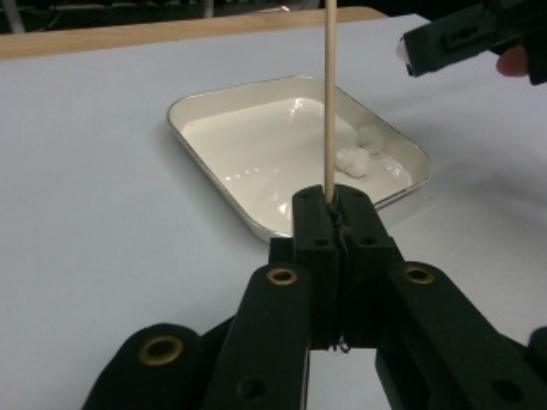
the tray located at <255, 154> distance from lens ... 0.27m
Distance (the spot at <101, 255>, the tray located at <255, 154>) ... 0.12m
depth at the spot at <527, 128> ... 0.35m
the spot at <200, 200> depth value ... 0.23m
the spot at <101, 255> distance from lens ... 0.19m
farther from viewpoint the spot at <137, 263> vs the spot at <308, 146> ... The spot at <308, 146>
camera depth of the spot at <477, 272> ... 0.22m
